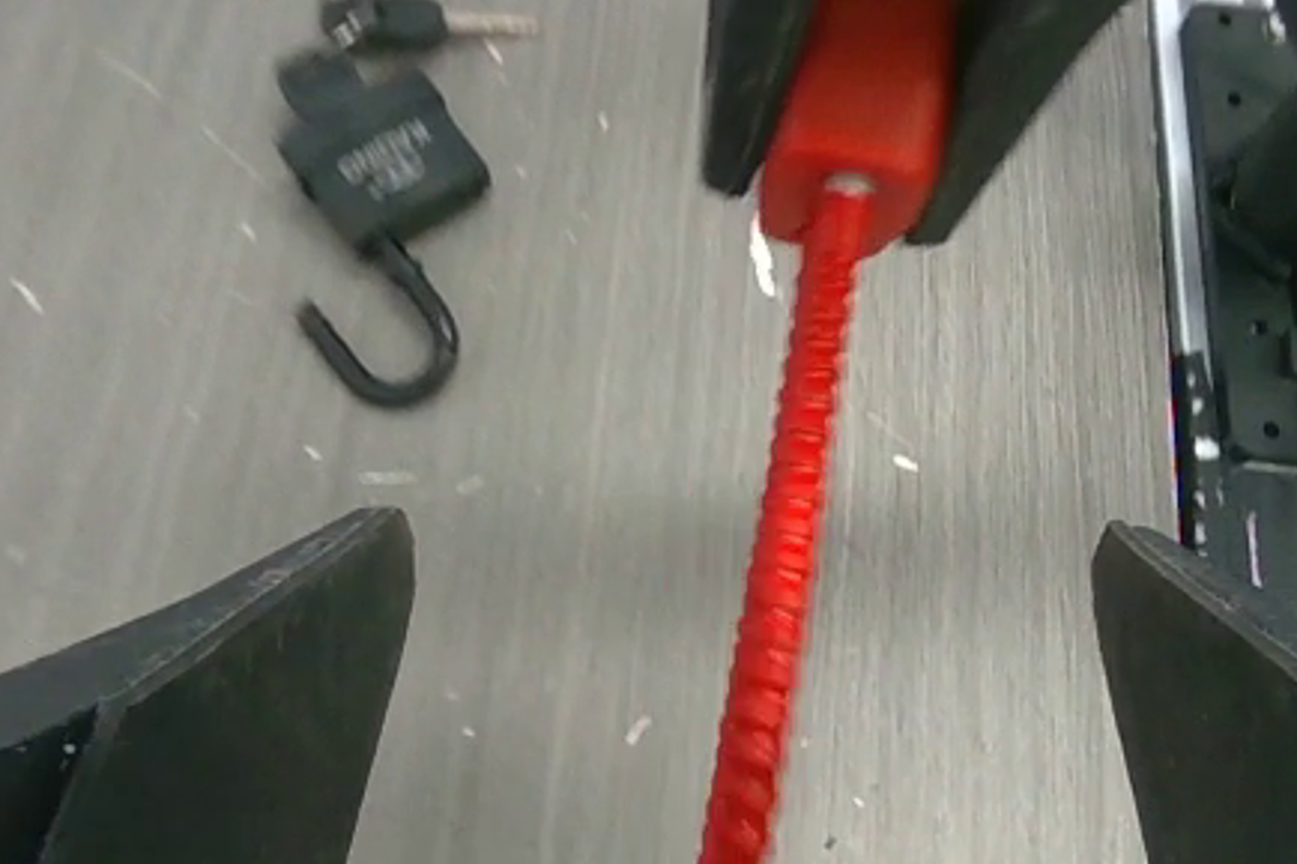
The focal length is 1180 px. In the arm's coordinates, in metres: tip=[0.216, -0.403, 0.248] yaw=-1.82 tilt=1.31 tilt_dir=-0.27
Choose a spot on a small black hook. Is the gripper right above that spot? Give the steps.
Small black hook: pixel (389, 258)
Where the gripper would land: (748, 539)
Error right in the image ≈ -0.109 m
Error up in the image ≈ 0.159 m
Image right, in the arm's axes = (cos(yaw), sin(yaw)) = (cos(-1.82), sin(-1.82)) = (-0.247, -0.969)
Image up, in the arm's axes = (-sin(yaw), cos(yaw)) = (0.969, -0.247)
Move = error right × image right + error up × image up = -0.109 × (-0.247, -0.969) + 0.159 × (0.969, -0.247) = (0.181, 0.066) m
New position = tip + move = (0.216, -0.403) + (0.181, 0.066) = (0.397, -0.337) m
Length of the move = √(0.181² + 0.066²) = 0.193 m
Lined up (within 0.02 m)? 0.193 ≥ 0.02, so no
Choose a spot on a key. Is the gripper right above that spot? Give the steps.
Key: pixel (363, 19)
Where the gripper would land: (748, 539)
Error right in the image ≈ -0.131 m
Error up in the image ≈ 0.255 m
Image right, in the arm's axes = (cos(yaw), sin(yaw)) = (cos(-1.82), sin(-1.82)) = (-0.247, -0.969)
Image up, in the arm's axes = (-sin(yaw), cos(yaw)) = (0.969, -0.247)
Move = error right × image right + error up × image up = -0.131 × (-0.247, -0.969) + 0.255 × (0.969, -0.247) = (0.279, 0.064) m
New position = tip + move = (0.216, -0.403) + (0.279, 0.064) = (0.495, -0.339) m
Length of the move = √(0.279² + 0.064²) = 0.286 m
Lined up (within 0.02 m)? 0.286 ≥ 0.02, so no
